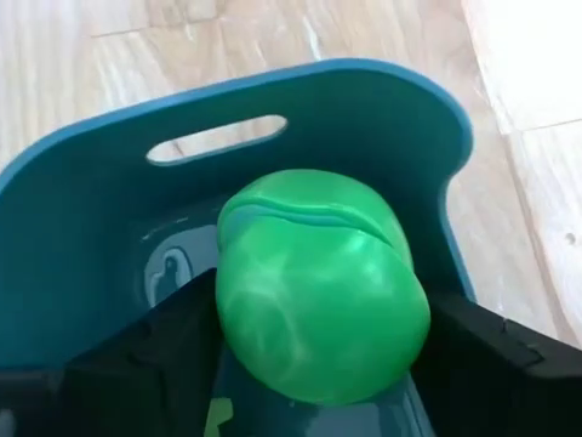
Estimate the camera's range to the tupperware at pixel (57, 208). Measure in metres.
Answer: Roughly 0.082 metres
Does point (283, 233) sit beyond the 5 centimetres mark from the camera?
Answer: Yes
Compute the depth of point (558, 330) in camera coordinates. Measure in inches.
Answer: Roughly 4.9 inches
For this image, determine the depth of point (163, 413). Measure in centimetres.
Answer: Roughly 6.1 centimetres
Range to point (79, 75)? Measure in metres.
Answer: Roughly 0.125 metres
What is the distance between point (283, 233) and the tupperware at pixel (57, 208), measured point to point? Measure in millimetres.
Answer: Roughly 49 millimetres
